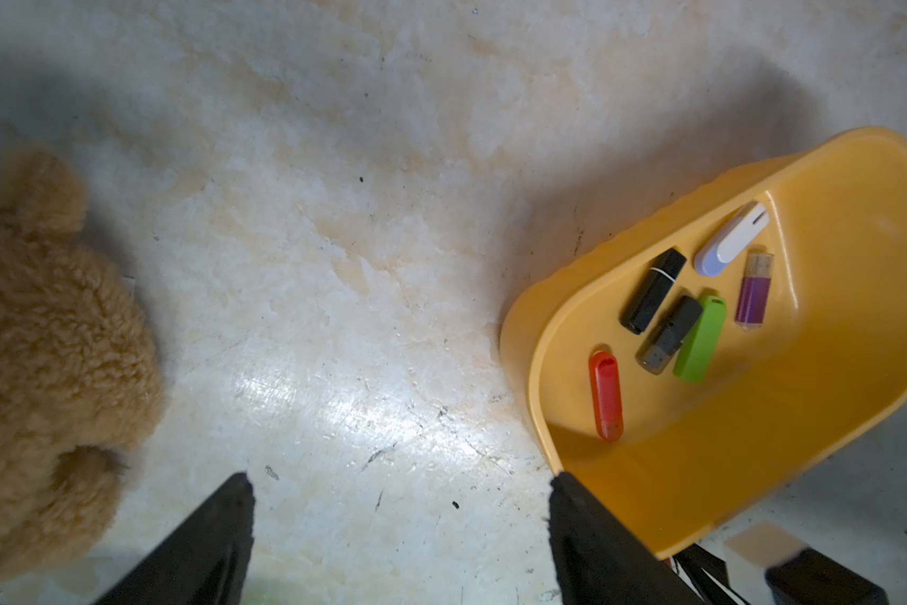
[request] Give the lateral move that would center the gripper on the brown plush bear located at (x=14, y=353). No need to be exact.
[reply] 15 centimetres left
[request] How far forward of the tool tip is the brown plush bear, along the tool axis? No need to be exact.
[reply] 4 centimetres
